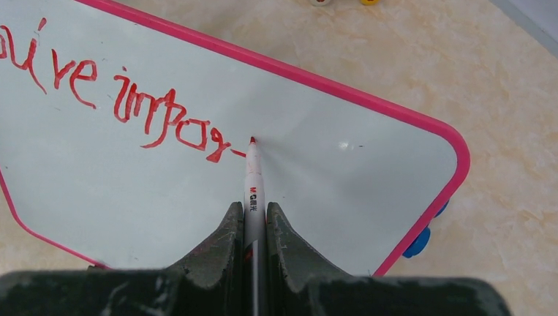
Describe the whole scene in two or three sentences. A gripper holds a marker against a white board with a pink border, where red handwriting is partly finished. The board lies on a beige, marbled surface. Small blue objects show at the board's right edge, and something yellow is cut off at the top of the picture.
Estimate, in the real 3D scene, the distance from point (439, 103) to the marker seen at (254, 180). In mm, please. 337 mm
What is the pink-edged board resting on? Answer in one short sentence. The board is resting on a beige, marbled surface.
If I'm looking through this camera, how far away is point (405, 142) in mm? 169 mm
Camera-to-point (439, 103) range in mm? 401 mm
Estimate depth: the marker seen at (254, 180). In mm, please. 150 mm
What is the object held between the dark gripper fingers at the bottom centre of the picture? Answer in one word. Marker
